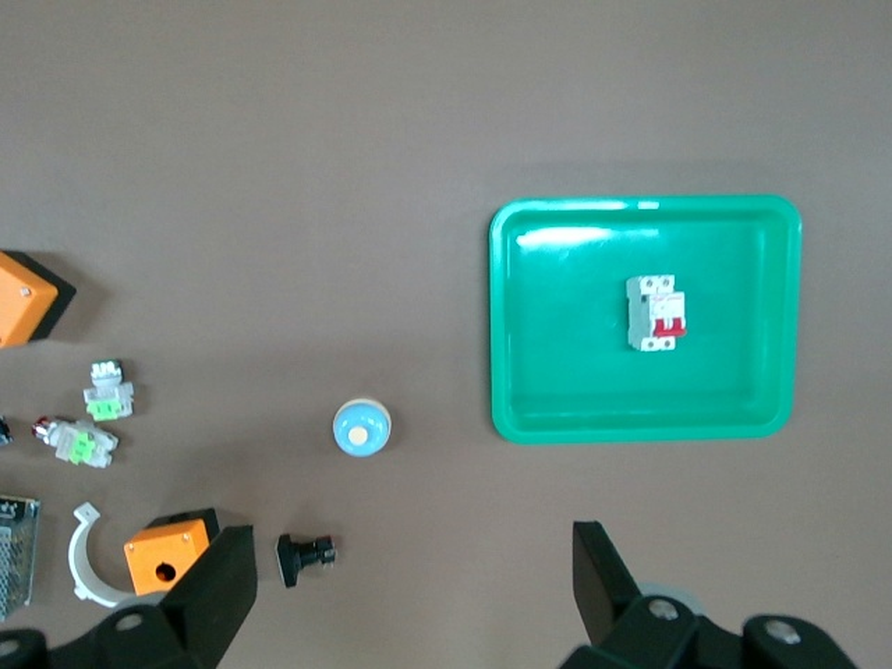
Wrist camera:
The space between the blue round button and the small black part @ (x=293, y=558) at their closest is 12 cm.
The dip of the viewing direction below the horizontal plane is 83°.
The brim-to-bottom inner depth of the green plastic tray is 3 cm.
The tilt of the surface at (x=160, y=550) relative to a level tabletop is 2°.
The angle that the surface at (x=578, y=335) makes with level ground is 0°.
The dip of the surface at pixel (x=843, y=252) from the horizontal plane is 0°.
